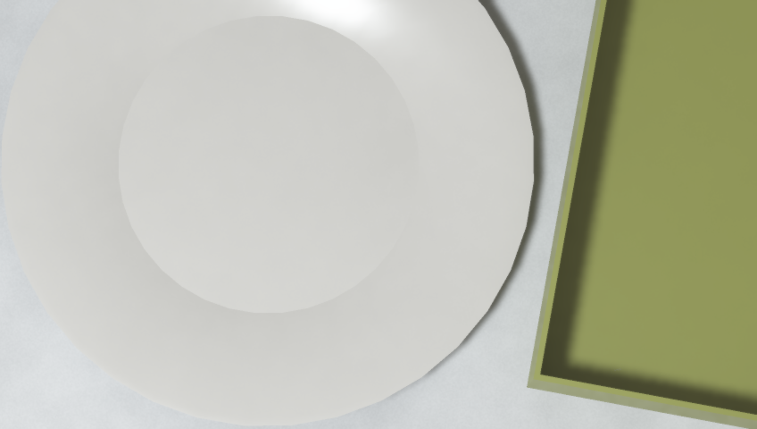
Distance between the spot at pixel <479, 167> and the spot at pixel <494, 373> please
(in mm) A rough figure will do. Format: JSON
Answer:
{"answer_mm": 78}
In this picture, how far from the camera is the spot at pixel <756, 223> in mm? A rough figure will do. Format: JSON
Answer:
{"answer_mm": 1008}
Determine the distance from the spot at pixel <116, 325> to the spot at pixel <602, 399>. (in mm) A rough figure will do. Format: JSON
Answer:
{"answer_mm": 183}
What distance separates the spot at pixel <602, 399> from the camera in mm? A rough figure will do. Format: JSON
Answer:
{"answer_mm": 995}
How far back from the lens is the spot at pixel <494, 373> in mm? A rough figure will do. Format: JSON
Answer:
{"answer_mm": 1003}
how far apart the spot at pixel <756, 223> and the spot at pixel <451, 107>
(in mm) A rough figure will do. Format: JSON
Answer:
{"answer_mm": 124}
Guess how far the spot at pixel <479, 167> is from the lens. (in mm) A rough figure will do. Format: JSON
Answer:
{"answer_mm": 1002}
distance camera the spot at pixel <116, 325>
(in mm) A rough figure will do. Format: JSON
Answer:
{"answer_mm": 993}
